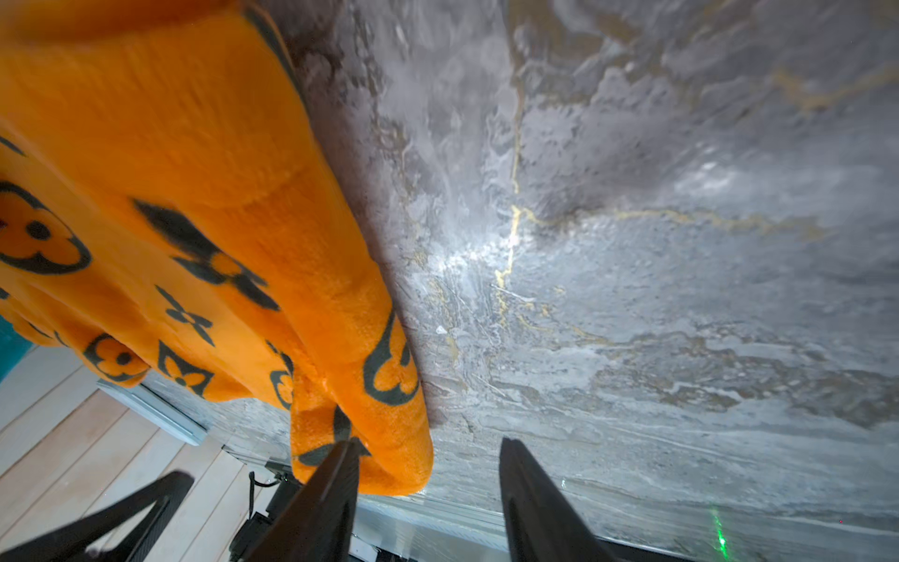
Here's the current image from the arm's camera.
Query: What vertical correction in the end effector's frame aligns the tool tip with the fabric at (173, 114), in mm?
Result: up by 87
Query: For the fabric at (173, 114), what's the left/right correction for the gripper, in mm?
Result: left by 62
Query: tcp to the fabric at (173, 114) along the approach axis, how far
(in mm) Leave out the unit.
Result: 19
